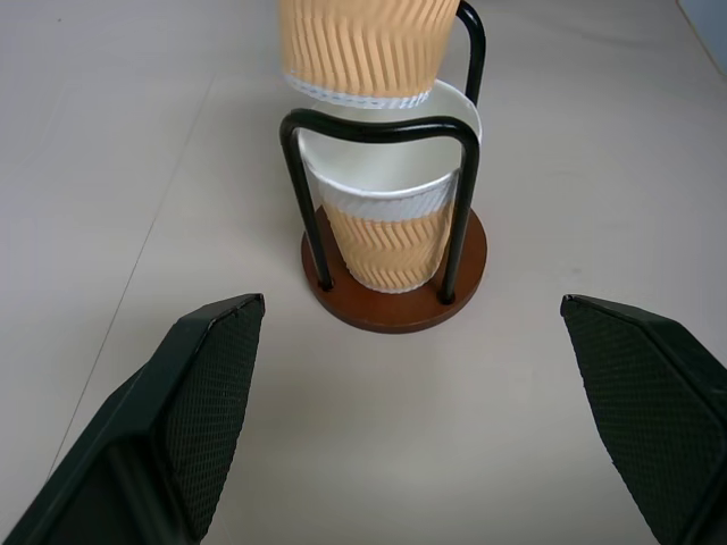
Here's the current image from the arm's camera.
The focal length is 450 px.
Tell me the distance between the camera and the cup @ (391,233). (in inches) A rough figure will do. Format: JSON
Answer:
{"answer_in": 7}
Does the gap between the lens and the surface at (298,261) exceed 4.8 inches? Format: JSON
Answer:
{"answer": true}
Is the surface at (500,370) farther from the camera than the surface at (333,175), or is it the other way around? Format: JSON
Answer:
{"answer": "surface at (500,370)"}
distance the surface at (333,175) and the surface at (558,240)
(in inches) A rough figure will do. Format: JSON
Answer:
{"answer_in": 6}
